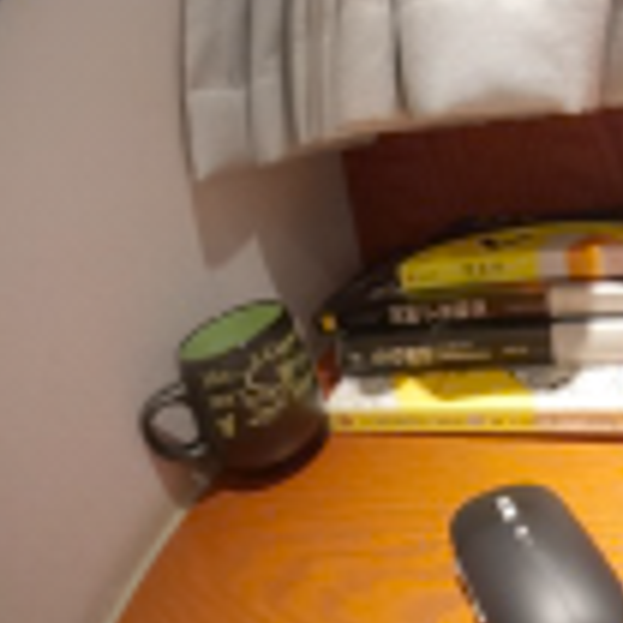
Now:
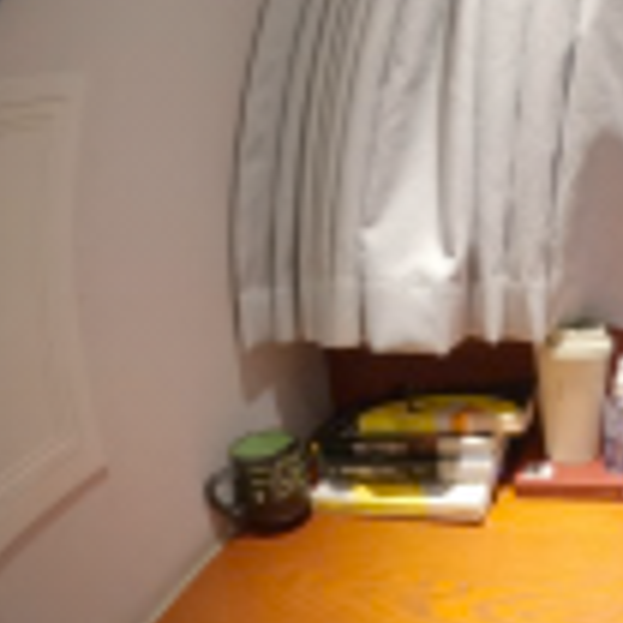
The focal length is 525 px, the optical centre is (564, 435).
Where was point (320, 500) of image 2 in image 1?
[341, 412]
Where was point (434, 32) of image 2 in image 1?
out of view
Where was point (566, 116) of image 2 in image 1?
out of view
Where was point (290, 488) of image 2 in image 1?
[279, 400]
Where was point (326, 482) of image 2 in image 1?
[349, 380]
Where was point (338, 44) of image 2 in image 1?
out of view
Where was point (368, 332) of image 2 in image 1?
[414, 85]
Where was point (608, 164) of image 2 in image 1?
out of view
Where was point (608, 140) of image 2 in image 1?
out of view
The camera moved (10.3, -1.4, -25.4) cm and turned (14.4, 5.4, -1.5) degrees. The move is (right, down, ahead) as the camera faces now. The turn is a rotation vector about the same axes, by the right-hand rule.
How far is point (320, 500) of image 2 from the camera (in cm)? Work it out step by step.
Same point in image 1: (341, 412)
Lens distortion: too large to triangulate
Depth by eye ≈ 57.2 cm
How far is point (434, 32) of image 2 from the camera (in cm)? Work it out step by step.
Same point in image 1: out of view, so can't triangulate
Depth by eye ≈ 41.5 cm
